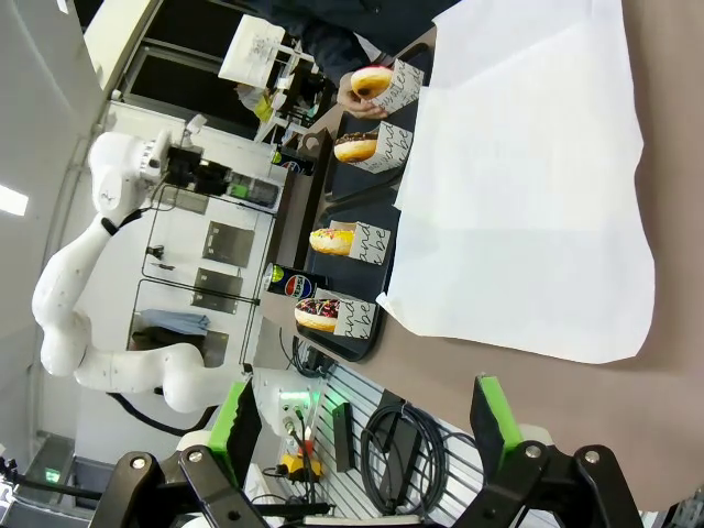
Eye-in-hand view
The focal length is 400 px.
The camera's distance to the spot at (462, 444) comes out to 53.8 cm.
Depth-wise, the spot at (88, 301) exceeds the spot at (140, 359) by 264.1 cm.
Subtracting the depth of the spot at (569, 443) from that of the spot at (300, 90) gives 226.3 cm.
Between the spot at (603, 301) and the spot at (238, 110), the one more in the foreground is the spot at (603, 301).
